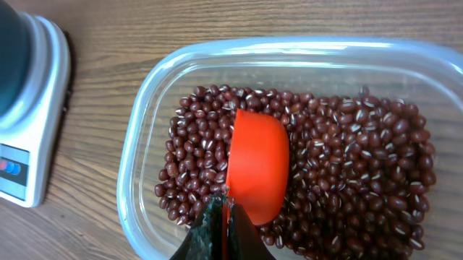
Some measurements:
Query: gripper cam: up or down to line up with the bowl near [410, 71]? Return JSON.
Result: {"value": "up"}
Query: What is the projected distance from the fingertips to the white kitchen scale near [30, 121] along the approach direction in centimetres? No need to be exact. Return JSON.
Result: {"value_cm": 16}
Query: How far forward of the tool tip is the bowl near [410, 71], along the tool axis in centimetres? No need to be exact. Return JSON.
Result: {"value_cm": 7}
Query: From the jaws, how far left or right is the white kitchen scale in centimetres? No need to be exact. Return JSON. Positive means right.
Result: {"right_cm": -22}
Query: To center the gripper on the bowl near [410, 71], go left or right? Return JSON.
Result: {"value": "right"}
